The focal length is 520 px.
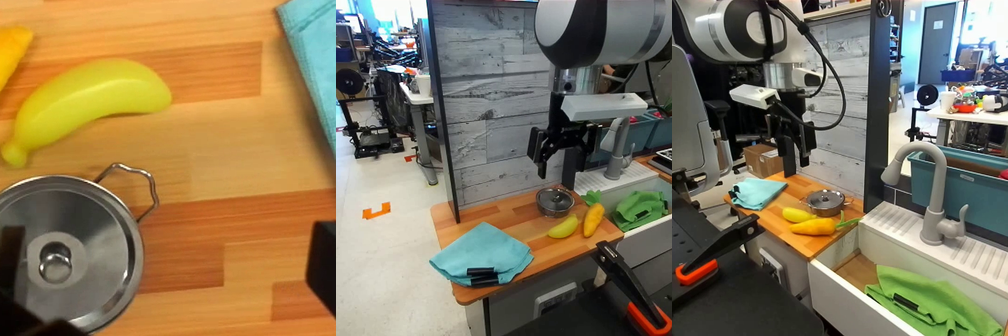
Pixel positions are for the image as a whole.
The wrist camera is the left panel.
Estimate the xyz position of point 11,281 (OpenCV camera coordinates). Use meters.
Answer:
(-0.037, 0.027, 0.119)

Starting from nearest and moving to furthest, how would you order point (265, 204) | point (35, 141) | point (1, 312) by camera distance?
1. point (1, 312)
2. point (35, 141)
3. point (265, 204)

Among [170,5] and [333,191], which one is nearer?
[170,5]

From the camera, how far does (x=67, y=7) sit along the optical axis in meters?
0.279

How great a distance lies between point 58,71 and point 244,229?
147 mm

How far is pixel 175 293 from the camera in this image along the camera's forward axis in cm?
33.6

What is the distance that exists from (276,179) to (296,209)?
24mm

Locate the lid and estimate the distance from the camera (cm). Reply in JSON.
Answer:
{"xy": [85, 242], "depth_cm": 29.6}

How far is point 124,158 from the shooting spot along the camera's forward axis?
0.307m

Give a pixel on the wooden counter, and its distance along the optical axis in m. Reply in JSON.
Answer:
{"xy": [246, 153], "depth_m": 0.318}

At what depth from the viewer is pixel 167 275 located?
0.332 metres

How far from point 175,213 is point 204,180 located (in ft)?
0.086

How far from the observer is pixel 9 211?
0.288 meters

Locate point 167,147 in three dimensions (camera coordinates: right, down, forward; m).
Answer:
(-0.001, -0.012, 0.309)

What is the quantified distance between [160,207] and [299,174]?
84 mm

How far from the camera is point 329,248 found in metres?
0.158

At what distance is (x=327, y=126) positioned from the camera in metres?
0.306

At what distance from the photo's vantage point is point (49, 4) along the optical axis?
0.909ft

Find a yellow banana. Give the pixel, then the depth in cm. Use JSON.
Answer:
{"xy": [89, 99], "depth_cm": 27.1}

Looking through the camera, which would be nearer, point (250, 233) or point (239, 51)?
point (239, 51)
